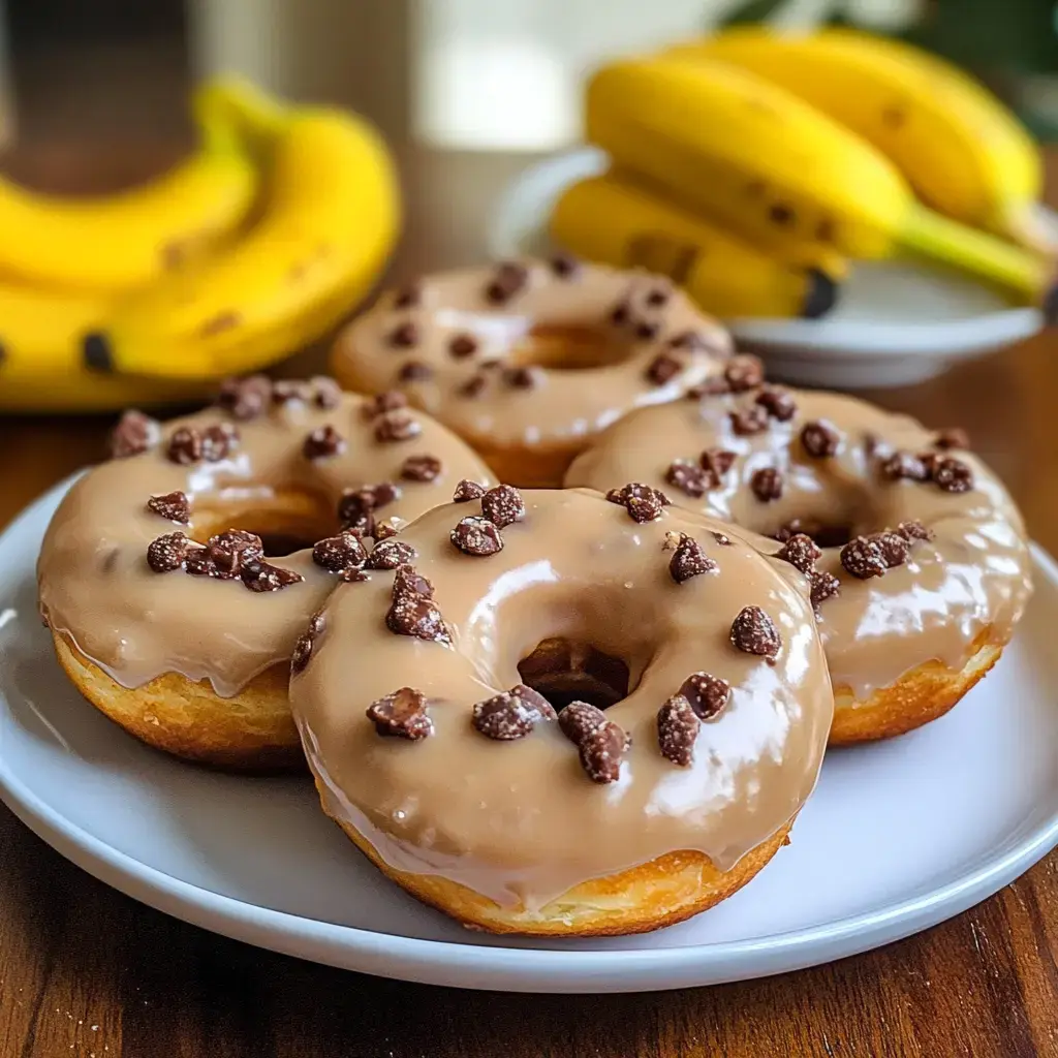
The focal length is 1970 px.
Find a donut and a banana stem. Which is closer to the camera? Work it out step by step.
Donut: at (566, 710), depth ~ 29.6 cm
Banana stem: at (973, 252), depth ~ 44.5 cm
Compare the depths: 29.6 < 44.5
Closer: donut
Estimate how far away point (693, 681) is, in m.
0.298
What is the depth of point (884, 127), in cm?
47.6
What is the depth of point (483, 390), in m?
0.378
